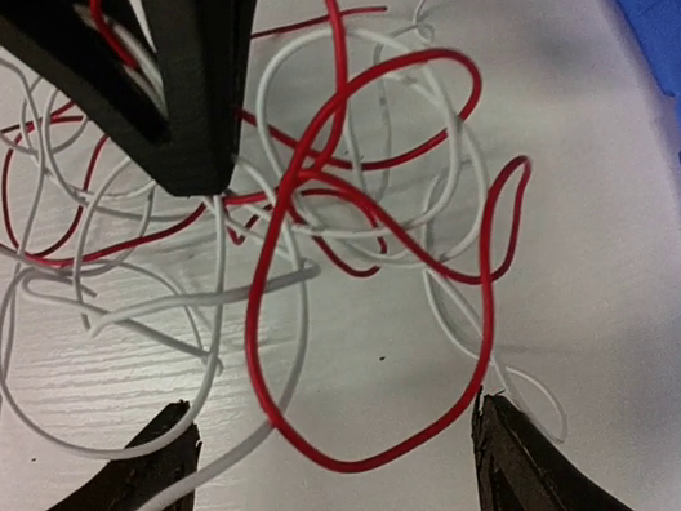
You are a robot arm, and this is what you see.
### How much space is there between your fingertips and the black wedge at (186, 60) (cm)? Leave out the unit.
8.3

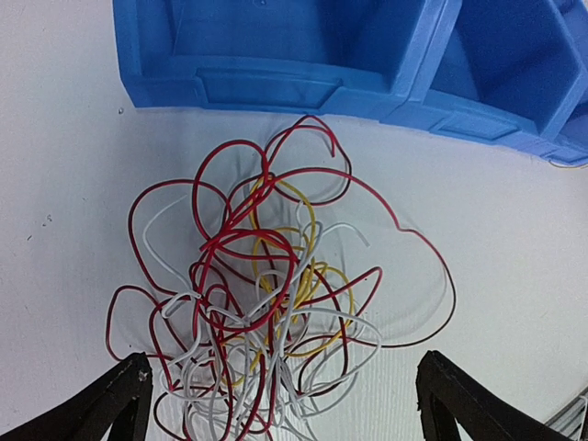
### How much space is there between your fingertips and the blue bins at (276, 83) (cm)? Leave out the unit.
13.3

